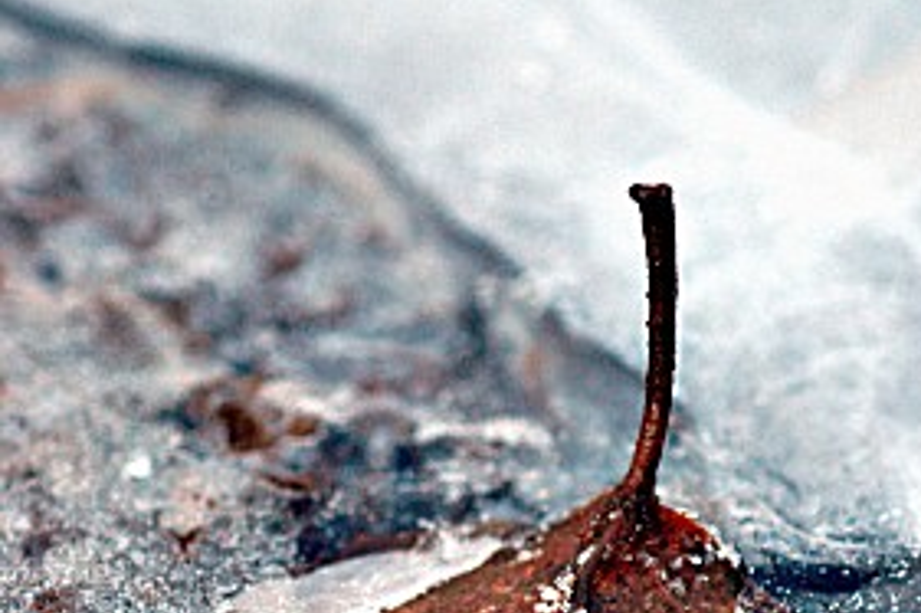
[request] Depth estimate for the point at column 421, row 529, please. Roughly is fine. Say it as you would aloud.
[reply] One hundred ninety-one millimetres.
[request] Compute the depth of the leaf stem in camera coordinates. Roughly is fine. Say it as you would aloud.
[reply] One hundred seventy-four millimetres.
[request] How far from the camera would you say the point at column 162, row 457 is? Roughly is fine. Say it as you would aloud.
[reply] One hundred ninety-nine millimetres.
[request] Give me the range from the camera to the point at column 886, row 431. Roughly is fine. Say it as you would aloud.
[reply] One hundred ninety-nine millimetres.
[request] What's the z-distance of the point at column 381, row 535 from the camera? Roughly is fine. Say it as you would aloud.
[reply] One hundred ninety millimetres.
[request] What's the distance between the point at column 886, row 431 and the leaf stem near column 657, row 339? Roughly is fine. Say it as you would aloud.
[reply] Thirty-three millimetres.
